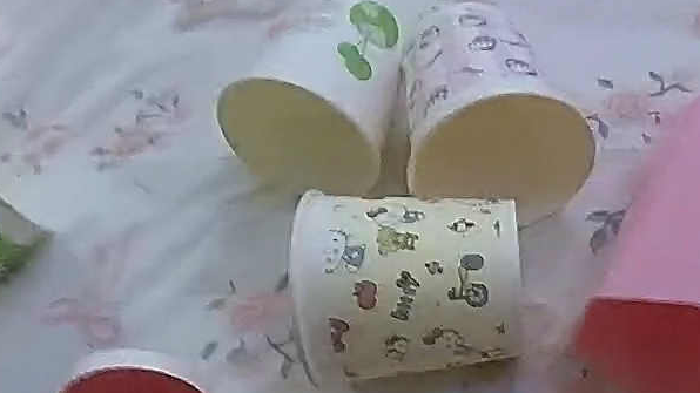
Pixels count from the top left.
- If this photo were printed on thin paper and held up to a light, would the cartoon cup near (401,284) look to the left or right of the pink cup near (687,305) when seen from the back?
- right
- If you edit the photo so the cartoon cup near (401,284) and the pink cup near (687,305) trade places, would the pink cup near (687,305) then be on the right or left of the cartoon cup near (401,284)?
- left
